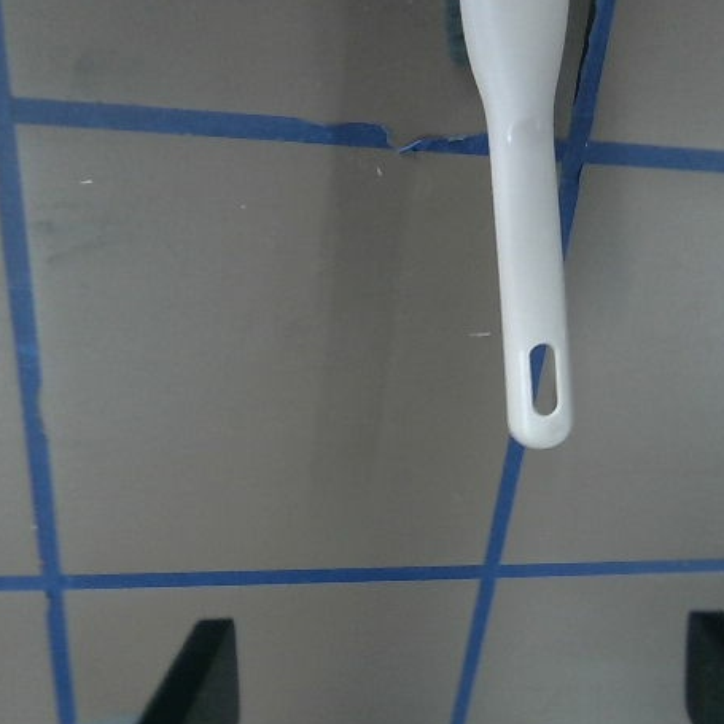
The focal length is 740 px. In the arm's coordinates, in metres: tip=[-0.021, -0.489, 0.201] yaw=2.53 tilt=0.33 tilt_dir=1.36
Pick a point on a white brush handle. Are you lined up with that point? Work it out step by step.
White brush handle: pixel (514, 19)
Spot straight below the gripper: (370, 320)
Error right in the image ~ 0.048 m
Error up in the image ~ 0.127 m
Image right, in the arm's axes = (cos(yaw), sin(yaw)) = (cos(2.53), sin(2.53)) = (-0.819, 0.574)
Image up, in the arm's axes = (-sin(yaw), cos(yaw)) = (-0.574, -0.819)
Move = error right * image right + error up * image up = 0.048 * (-0.819, 0.574) + 0.127 * (-0.574, -0.819) = (-0.112, -0.076) m
New position = tip + move = (-0.021, -0.489) + (-0.112, -0.076) = (-0.133, -0.565) m
Length of the move = sqrt((-0.112)**2 + (-0.076)**2) = 0.135 m
Lined up (within 0.02 m)? 0.135 >= 0.02, so no
